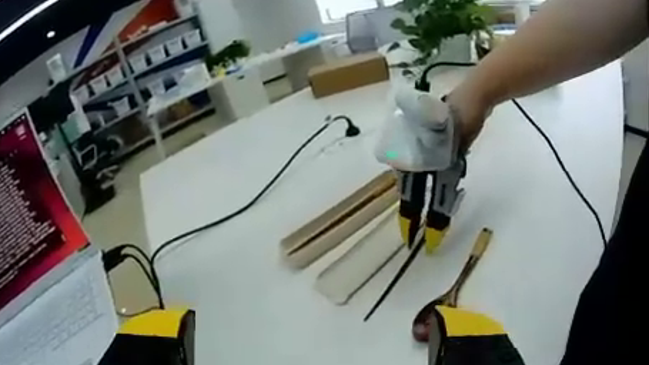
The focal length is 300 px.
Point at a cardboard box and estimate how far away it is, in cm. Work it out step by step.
Pixel: (353, 72)
Opposite edges: (309, 83), (385, 63)
Apparent size = sqrt((385 - 309)^2 + (83 - 63)^2) = 79 px
Physical size: about 29.2 cm
Depth = focal length * physical size / apparent size = 300 * 29.2 / 79 = 110.9 cm
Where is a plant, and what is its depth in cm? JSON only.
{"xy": [236, 50], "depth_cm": 322.5}
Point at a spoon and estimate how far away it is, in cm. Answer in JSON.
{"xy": [422, 321], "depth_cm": 26.7}
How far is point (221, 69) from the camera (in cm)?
317.2
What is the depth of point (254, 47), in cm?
538.4
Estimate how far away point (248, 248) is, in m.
0.47
